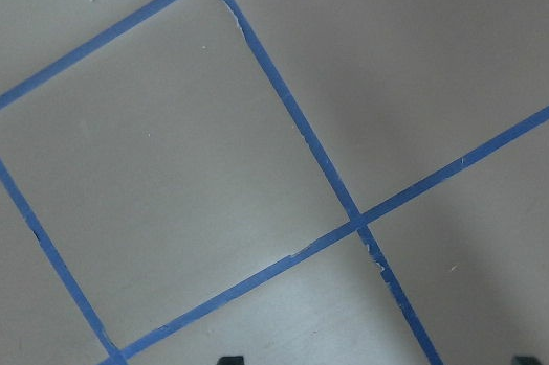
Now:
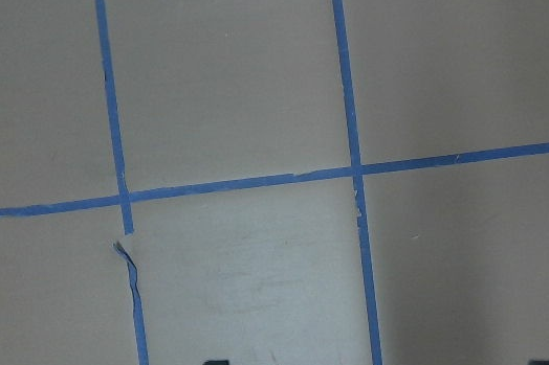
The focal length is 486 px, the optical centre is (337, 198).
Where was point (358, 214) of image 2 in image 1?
[381, 269]
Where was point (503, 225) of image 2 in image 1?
[543, 213]
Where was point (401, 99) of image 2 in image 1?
[374, 123]
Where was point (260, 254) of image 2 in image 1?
[291, 356]
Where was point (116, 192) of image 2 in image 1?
[106, 355]
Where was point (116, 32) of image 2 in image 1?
[27, 182]
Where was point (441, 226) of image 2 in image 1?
[476, 243]
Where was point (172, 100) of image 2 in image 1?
[122, 231]
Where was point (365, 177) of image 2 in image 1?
[370, 225]
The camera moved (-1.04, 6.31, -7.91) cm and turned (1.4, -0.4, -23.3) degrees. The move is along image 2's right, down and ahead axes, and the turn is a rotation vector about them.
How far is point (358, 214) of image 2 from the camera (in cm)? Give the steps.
Match in image 1: (381, 269)
Lens distortion: small
With the camera's turn undone = (381, 269) rotated by (-1.4, 0.4, 23.3) degrees = (350, 293)
Parallax in y = 293 - 214 = 79 px
Pixels from centre = 293 - 198 = 95 px
Depth = (focal length * move down - pixels from centre * move ahead) / parallax = (486 * 6.31 - 95 * (-7.91)) / 79 = (3066.66 - (-751.45)) / 79 = 3818.11 / 79 = 48.3 cm
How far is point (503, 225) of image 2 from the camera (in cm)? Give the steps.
Match in image 1: (543, 213)
Lens distortion: small
With the camera's turn undone = (543, 213) rotated by (-1.4, 0.4, 23.3) degrees = (522, 306)
Parallax in y = 306 - 225 = 81 px
Pixels from centre = 306 - 198 = 108 px
Depth = (focal length * move down - pixels from centre * move ahead) / parallax = (486 * 6.31 - 108 * (-7.91)) / 81 = (3066.66 - (-854.28)) / 81 = 3920.94 / 81 = 48.4 cm
